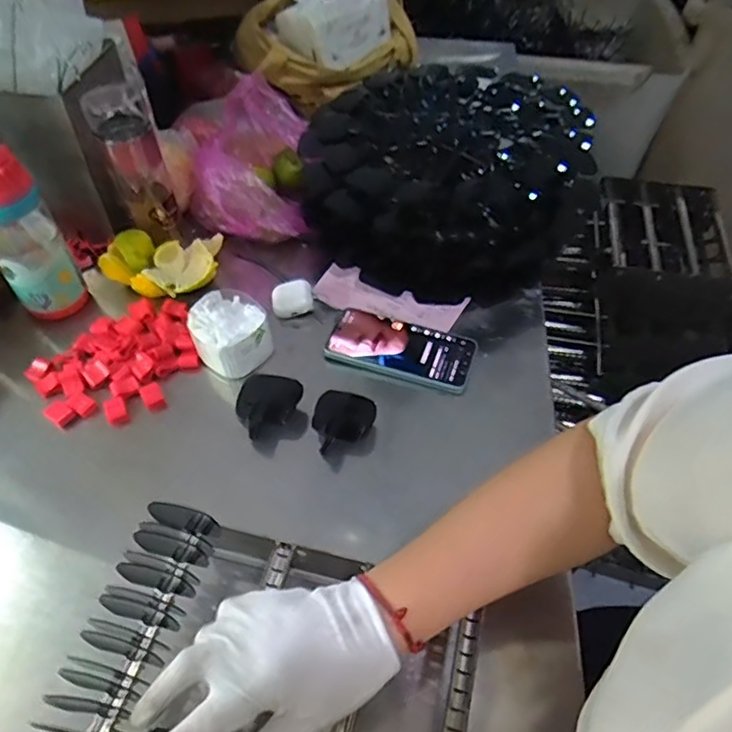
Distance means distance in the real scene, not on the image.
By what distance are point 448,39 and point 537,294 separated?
772 millimetres

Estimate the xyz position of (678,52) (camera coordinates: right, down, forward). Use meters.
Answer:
(0.747, -0.746, 1.456)

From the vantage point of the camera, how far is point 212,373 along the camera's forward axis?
26.26 inches

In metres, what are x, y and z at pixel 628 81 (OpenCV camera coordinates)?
(0.580, -0.626, 1.342)

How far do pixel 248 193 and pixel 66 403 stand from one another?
319mm

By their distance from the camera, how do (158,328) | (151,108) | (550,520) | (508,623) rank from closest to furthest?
(550,520) → (508,623) → (158,328) → (151,108)

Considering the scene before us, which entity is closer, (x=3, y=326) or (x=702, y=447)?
(x=702, y=447)

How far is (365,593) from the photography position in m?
0.378

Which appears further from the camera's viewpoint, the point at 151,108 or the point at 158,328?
the point at 151,108

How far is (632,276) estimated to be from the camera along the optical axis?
1176 millimetres

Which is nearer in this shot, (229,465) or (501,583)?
(501,583)

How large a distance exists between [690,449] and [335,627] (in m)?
0.231

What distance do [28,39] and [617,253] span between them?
107.8cm

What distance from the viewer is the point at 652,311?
123.0 centimetres

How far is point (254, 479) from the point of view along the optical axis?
1.971 ft

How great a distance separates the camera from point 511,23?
1.616 metres

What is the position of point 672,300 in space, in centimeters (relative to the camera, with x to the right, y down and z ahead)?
(62.6, -13.1, 120.9)

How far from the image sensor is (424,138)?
74.5cm

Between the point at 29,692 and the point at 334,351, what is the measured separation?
409 mm

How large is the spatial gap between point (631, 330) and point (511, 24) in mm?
918

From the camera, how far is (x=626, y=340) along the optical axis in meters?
1.253

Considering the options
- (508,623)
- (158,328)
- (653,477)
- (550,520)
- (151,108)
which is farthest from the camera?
(151,108)

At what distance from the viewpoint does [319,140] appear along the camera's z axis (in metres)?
0.776
